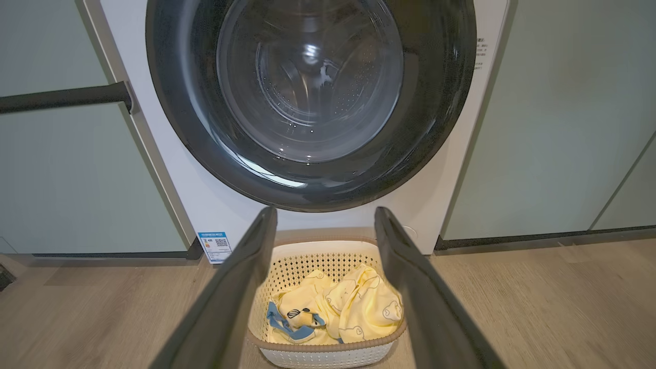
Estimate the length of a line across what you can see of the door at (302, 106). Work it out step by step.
Actual span ~ 46.2 cm
Edge pixels: (161, 106), (463, 106)
Span in pixels = 463 - 161 = 302 px
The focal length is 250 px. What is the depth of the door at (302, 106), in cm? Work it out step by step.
Depth = focal length * actual span / span in pixels = 250 * 46.2 / 302 = 38.2 cm
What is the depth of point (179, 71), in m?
0.373
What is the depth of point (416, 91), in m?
0.393
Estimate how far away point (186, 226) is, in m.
0.604
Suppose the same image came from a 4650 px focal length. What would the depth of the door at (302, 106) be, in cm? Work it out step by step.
Depth = focal length * actual span / span in pixels = 4650 * 46.2 / 302 = 711.4 cm
